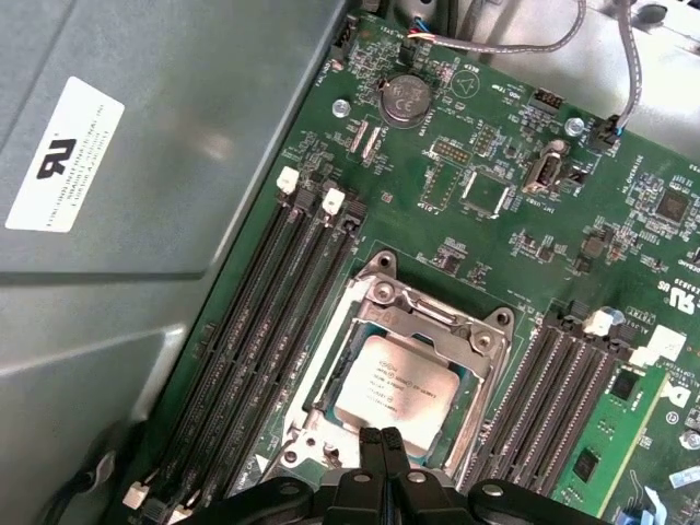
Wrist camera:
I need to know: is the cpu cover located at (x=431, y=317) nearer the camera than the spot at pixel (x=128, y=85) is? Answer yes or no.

No.

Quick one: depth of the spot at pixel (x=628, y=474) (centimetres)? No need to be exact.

18 centimetres.

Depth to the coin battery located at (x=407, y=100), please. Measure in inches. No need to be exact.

7 inches.

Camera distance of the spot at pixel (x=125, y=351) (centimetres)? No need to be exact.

15 centimetres.

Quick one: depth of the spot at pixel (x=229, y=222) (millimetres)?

183 millimetres.

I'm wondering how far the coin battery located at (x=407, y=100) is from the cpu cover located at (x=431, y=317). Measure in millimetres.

93 millimetres.

